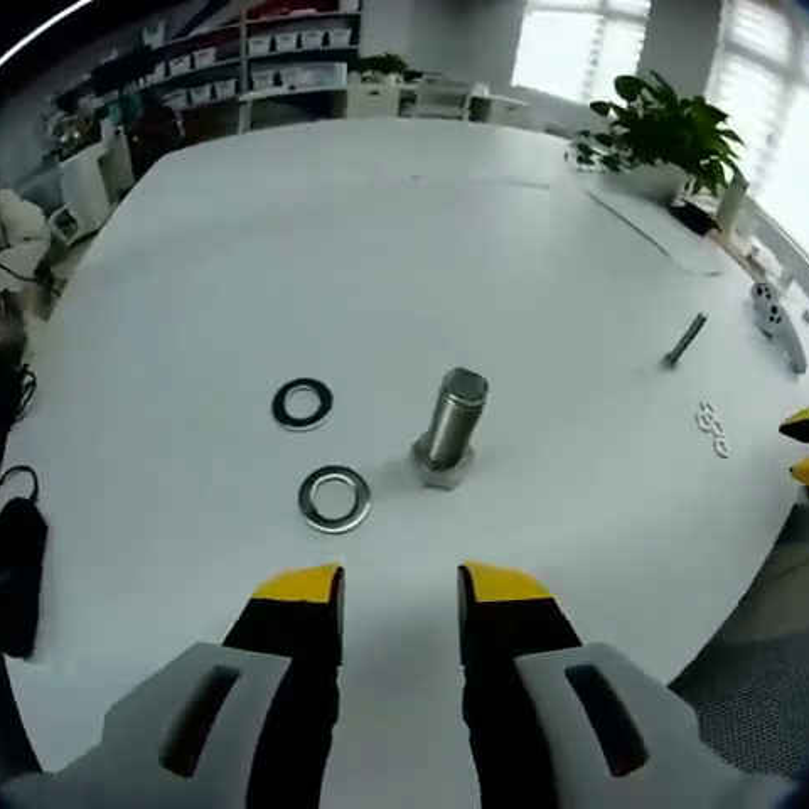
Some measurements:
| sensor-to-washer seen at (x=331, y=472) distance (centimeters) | 18 |
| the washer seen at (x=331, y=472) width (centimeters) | 4 |
